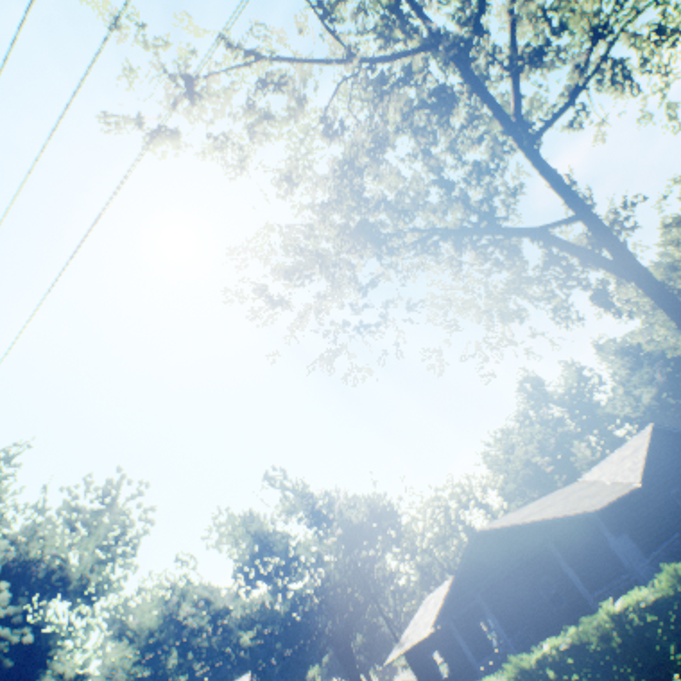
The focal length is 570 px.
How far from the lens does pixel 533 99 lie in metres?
18.9

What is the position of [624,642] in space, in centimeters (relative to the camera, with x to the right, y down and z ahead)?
(688, 725, 1359)

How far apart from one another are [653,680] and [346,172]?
613 inches

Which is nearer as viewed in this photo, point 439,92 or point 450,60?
point 450,60

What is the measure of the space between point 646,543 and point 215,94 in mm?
25795

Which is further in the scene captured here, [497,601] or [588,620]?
[497,601]

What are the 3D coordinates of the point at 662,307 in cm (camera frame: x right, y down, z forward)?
(876, -93, 1535)

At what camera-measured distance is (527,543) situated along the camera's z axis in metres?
24.8

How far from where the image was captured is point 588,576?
27899mm

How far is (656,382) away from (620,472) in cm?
5688

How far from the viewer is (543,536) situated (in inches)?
952

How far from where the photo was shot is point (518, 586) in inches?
1212

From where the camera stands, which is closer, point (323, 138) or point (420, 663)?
point (323, 138)

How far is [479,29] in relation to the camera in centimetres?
1394

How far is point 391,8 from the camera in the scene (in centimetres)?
1544

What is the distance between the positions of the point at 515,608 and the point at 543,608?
1.78 meters

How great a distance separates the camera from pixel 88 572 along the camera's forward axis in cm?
2373

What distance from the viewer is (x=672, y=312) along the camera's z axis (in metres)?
15.2

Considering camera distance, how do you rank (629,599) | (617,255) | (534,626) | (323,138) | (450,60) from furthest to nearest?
(534,626) → (323,138) → (617,255) → (450,60) → (629,599)

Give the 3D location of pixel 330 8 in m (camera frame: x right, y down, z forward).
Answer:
(-0.20, -8.20, 14.17)

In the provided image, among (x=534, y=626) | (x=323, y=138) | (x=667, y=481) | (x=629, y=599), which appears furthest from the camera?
(x=534, y=626)

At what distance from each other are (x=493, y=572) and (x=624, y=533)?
6.52 meters

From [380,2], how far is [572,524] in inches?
794
